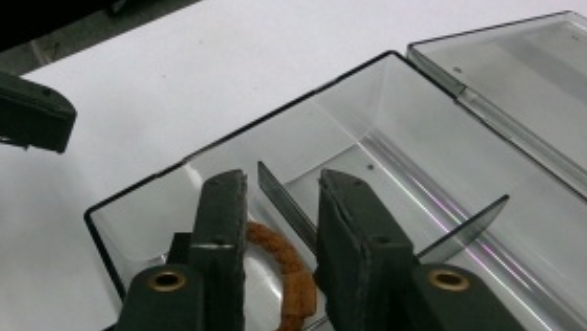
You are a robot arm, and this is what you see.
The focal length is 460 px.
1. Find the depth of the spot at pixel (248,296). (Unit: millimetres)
About 161 millimetres
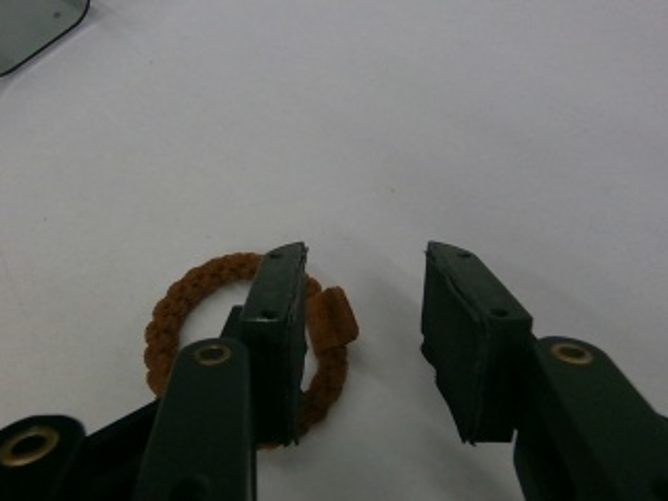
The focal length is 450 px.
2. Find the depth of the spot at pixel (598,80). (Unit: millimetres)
About 159 millimetres
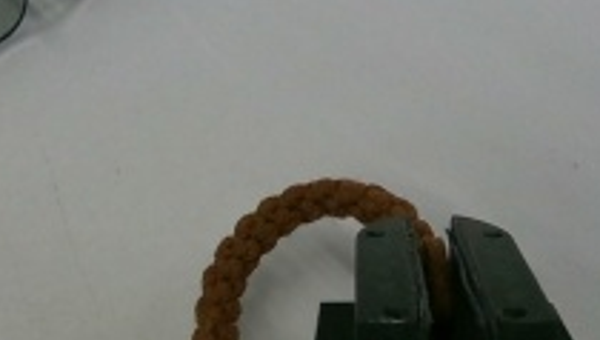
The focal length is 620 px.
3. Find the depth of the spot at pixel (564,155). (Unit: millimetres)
About 142 millimetres
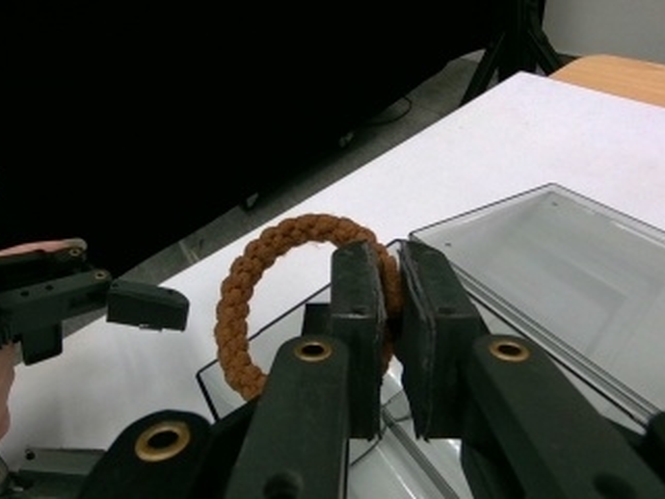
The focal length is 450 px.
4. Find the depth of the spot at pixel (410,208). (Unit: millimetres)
About 322 millimetres
